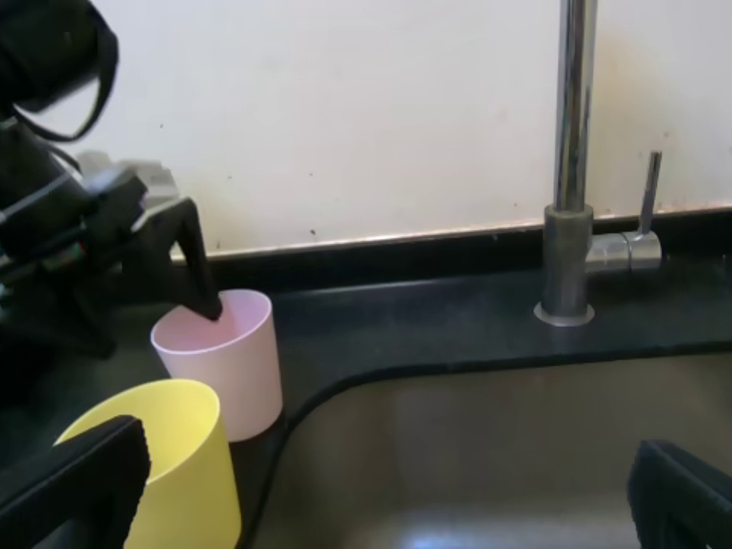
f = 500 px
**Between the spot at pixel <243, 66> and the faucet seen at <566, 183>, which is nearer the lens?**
the faucet seen at <566, 183>

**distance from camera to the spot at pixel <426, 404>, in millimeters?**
382 mm

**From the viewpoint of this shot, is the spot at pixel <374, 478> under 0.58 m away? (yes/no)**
yes

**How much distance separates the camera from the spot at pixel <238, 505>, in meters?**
0.265 m

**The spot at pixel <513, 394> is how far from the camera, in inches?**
14.8 in

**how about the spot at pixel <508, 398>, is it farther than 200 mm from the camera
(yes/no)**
yes

